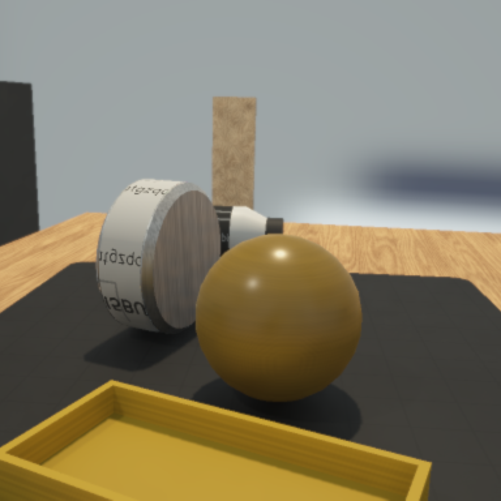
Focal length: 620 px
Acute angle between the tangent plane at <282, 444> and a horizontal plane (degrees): 90
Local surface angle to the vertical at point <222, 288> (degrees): 28
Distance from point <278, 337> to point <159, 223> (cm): 10.5
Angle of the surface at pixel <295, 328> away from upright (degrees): 13
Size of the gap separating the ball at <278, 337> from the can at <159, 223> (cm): 3.7
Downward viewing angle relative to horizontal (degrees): 13
